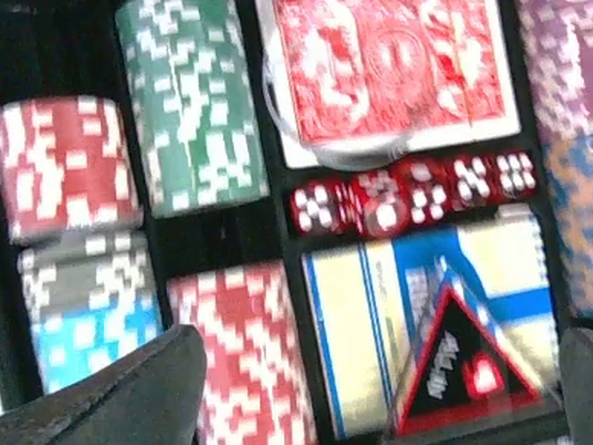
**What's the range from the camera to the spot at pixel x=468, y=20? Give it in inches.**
roughly 9.7 inches

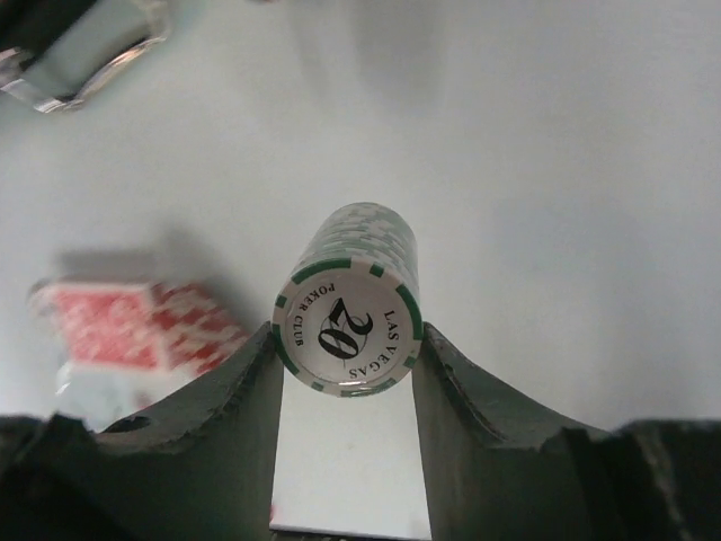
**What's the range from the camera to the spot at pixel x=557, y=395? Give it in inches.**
roughly 9.9 inches

